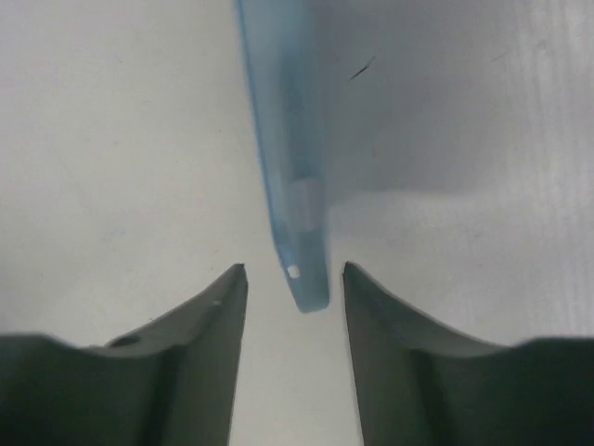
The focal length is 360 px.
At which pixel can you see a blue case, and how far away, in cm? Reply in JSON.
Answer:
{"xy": [283, 138], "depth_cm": 17.1}

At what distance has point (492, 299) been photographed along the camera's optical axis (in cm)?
17.9

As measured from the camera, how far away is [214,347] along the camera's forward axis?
9.0 centimetres

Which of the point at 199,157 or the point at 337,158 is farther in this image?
the point at 199,157

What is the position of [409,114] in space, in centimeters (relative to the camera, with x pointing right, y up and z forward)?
(4.7, 4.8, 15.2)

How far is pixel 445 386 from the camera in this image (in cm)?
4.9

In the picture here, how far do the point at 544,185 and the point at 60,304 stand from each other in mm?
416

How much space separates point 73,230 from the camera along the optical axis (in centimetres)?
29.0

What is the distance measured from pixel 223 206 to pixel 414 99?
0.400ft

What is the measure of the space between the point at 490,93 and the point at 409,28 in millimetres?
40

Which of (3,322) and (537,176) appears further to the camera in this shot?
(3,322)

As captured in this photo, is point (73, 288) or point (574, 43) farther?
point (73, 288)

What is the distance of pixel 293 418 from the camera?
0.997 feet

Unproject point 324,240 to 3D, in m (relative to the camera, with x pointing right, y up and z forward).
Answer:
(0.014, -0.007, 0.198)

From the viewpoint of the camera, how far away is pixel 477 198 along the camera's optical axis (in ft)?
0.52

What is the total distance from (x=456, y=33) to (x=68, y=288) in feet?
1.22

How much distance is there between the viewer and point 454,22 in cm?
13.1

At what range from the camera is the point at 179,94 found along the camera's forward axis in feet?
0.62
